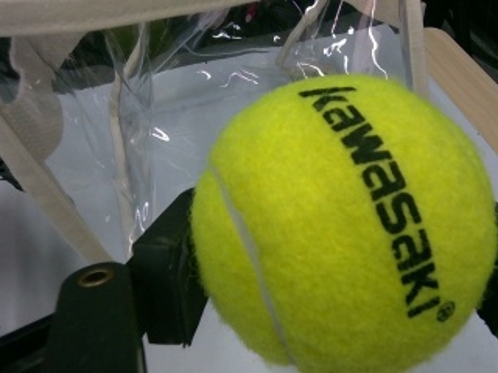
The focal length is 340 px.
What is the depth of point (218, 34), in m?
0.357
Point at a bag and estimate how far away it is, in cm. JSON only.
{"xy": [165, 100], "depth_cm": 36.1}
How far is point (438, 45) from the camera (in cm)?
46.8
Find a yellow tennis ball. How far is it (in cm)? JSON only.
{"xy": [346, 223], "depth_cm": 5.3}
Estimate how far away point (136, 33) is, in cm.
26.5
